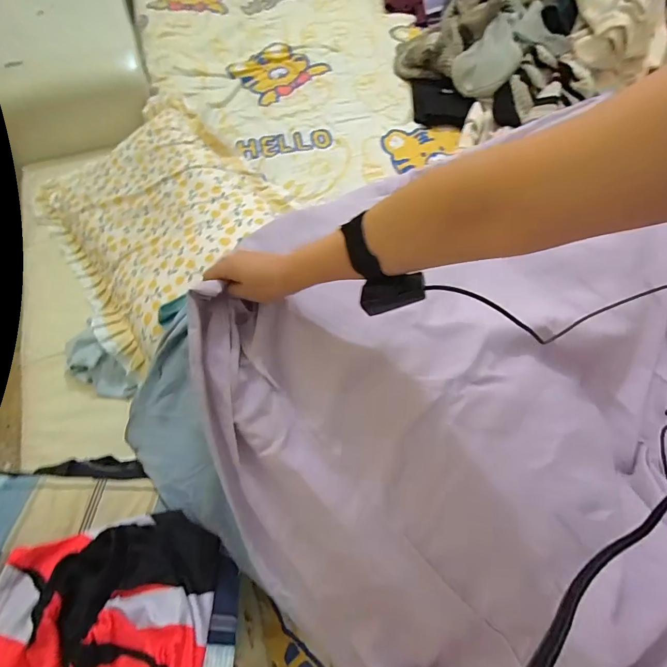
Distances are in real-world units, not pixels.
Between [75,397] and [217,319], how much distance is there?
583mm

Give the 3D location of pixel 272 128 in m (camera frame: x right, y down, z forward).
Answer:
(-0.182, -0.610, 1.122)

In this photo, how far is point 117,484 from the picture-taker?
539mm

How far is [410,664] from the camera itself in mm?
405

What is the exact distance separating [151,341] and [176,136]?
586 mm

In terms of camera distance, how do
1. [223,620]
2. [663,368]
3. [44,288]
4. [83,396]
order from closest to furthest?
1. [223,620]
2. [663,368]
3. [83,396]
4. [44,288]

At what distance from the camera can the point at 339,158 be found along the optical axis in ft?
3.514

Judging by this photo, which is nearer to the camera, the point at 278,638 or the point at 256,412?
the point at 256,412

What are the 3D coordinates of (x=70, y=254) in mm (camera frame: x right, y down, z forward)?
(-706, -213, 1010)

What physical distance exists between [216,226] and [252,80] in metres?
0.647

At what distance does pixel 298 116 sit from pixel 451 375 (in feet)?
3.295

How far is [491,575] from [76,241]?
3.874 feet

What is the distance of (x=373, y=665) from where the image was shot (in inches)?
16.18

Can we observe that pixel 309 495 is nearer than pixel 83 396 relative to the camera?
Yes

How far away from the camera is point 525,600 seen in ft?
1.239

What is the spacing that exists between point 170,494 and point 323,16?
1.607m

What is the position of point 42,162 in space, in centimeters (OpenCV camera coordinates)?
(-89.8, -52.7, 116.3)

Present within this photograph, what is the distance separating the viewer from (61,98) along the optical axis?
1113 mm

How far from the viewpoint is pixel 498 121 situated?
41.57 inches

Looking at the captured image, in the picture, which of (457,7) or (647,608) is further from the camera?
(457,7)

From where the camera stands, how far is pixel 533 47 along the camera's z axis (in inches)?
39.05

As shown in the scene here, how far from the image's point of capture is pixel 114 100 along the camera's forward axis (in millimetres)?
1153

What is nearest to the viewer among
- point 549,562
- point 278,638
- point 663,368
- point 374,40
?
point 549,562
